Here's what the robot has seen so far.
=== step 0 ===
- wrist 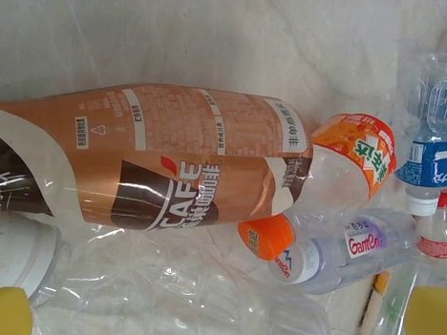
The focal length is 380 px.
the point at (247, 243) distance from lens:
22.8 cm
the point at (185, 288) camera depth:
22.8 cm
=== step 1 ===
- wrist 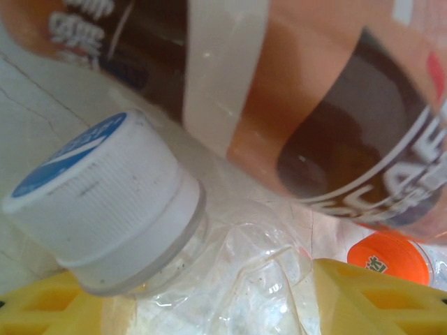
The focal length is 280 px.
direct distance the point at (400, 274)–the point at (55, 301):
12.8 cm
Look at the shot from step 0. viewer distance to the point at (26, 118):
11.2 cm
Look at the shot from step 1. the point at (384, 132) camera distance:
4.7 cm
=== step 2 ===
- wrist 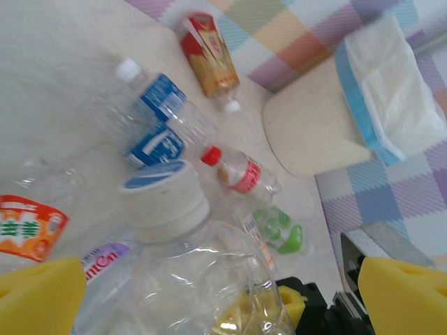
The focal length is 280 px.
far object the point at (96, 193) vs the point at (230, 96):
the point at (230, 96)
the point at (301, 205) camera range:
64.3 cm
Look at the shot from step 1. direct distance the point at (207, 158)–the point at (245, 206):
2.7 cm
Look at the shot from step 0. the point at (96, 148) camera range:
11.7 cm
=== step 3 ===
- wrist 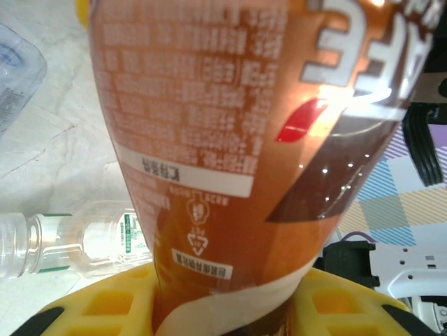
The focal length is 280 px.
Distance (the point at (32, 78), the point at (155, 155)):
24.4 cm
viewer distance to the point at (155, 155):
5.3 cm
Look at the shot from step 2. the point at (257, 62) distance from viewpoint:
64.9 cm
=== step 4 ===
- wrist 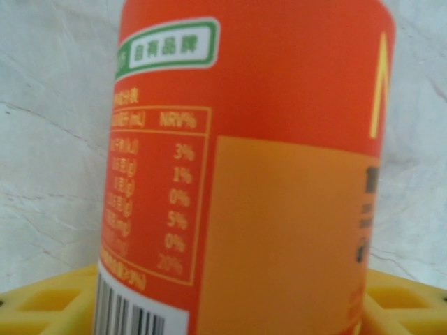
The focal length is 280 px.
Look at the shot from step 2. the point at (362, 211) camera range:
69.9 cm
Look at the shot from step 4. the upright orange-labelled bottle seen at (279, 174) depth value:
4.5 cm
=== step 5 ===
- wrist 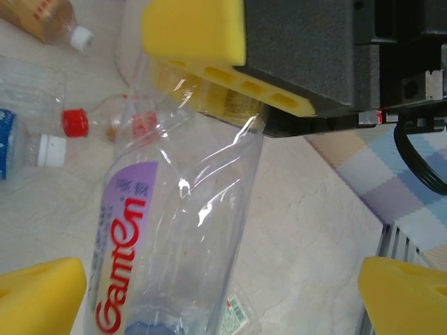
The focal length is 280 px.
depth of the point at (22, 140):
23.5 cm
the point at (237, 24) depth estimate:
7.4 cm
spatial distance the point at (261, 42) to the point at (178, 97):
4.2 cm
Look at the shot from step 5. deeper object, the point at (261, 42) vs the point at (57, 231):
the point at (57, 231)
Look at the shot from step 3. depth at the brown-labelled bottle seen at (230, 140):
4.7 cm
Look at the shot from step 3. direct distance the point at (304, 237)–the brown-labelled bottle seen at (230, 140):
2.6 cm
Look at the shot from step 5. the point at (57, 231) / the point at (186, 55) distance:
24.2 cm
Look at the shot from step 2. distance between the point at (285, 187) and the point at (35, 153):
48.4 cm
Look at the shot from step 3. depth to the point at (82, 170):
25.2 cm
